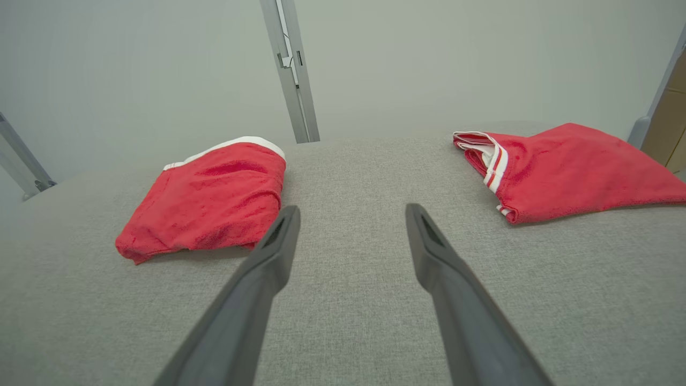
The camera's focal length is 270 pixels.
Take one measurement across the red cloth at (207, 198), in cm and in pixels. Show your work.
Physical size ≈ 17.1 cm
Edge pixels: (137, 208), (282, 188)
Apparent size = √((282 - 137)² + (208 - 188)²) = 146 px
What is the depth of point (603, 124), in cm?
72.5
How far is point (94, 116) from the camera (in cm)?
81.3
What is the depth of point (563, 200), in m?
0.24
